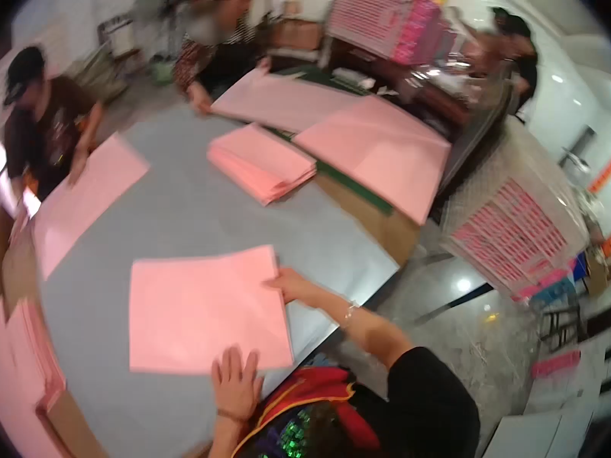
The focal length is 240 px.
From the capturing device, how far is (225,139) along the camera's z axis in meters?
0.648

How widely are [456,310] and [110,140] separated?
1.948 metres

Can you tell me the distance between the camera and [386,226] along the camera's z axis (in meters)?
0.631

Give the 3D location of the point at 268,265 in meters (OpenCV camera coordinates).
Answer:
(-0.076, 0.073, 0.472)

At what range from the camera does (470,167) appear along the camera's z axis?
2.310 ft

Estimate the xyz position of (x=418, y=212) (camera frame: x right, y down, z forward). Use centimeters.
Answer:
(36.5, -5.6, 70.0)

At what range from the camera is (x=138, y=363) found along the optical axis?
1.105ft

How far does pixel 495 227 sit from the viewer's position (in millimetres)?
553

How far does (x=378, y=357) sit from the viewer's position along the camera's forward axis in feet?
1.192

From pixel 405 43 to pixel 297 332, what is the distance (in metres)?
1.293

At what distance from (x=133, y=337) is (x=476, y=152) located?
1.195 meters

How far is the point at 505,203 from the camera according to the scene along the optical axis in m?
0.487

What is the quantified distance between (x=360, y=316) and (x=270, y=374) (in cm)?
21.2

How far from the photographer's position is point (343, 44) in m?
1.114

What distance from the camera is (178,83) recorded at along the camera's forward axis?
2.475 ft

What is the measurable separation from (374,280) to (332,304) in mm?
183

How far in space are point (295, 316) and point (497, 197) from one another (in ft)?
2.064

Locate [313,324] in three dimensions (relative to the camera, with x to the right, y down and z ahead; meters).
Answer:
(0.018, 0.202, 0.468)
